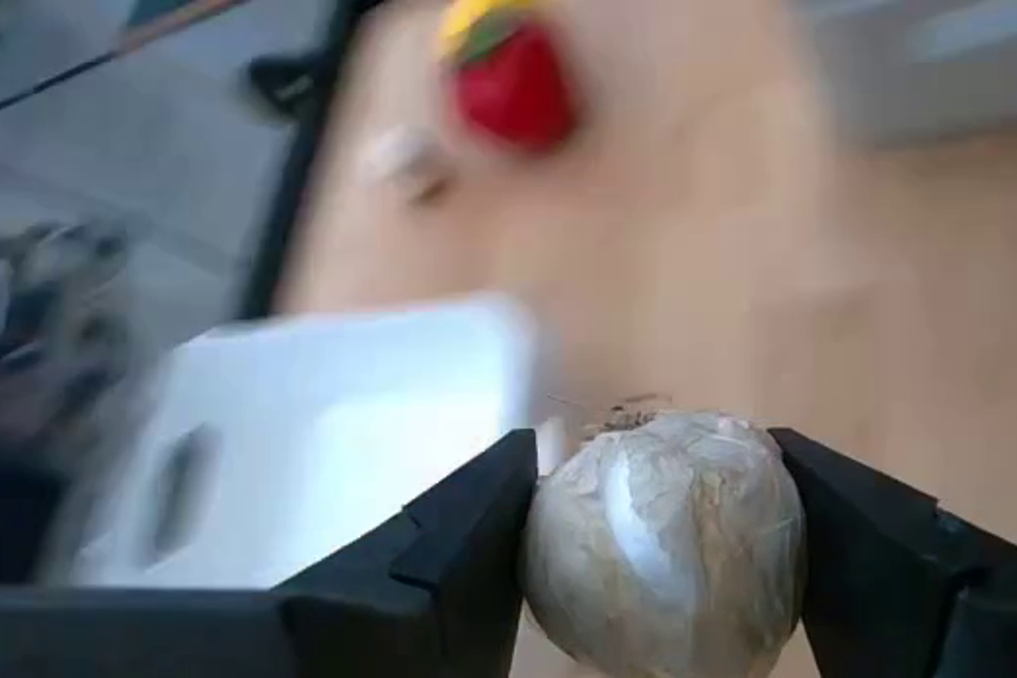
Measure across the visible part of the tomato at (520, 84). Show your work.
Real size ~ 5.8 cm
Edges: (454, 105), (564, 71)
Size in pixels = sqrt((564 - 454)**2 + (105 - 71)**2) = 115 px
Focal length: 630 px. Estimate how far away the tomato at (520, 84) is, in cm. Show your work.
Distance from the camera = focal length * real size / size in pixels = 630 * 5.8 / 115 = 31.8 cm
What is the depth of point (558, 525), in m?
0.083
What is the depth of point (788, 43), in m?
0.296
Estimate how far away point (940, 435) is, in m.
0.213
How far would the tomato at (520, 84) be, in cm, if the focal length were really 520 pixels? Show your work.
Distance from the camera = focal length * real size / size in pixels = 520 * 5.8 / 115 = 26.2 cm
